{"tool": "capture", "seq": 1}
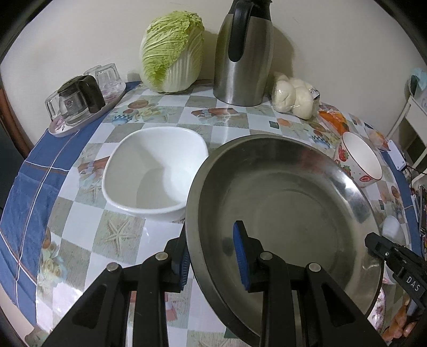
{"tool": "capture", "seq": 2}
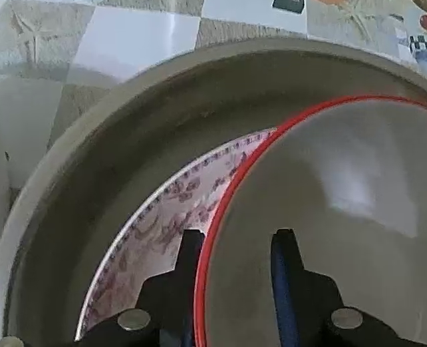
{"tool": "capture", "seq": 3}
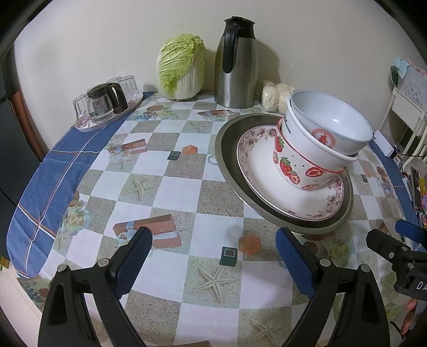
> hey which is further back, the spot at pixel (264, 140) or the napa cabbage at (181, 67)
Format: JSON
{"value": "napa cabbage at (181, 67)"}
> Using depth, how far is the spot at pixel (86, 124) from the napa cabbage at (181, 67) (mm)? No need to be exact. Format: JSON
{"value_mm": 368}
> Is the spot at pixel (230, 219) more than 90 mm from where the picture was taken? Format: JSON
{"value": true}
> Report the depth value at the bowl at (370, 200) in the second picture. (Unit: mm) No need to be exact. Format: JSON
{"value_mm": 138}
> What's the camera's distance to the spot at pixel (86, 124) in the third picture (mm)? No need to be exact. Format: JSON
{"value_mm": 406}
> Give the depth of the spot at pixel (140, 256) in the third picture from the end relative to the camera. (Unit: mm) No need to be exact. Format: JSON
{"value_mm": 159}
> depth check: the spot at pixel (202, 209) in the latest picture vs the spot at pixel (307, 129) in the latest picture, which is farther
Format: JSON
{"value": "spot at pixel (202, 209) in the latest picture"}
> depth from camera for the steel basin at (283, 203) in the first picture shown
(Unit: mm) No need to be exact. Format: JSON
{"value_mm": 167}
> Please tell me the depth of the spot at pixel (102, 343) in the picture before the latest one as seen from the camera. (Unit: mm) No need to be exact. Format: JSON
{"value_mm": 74}
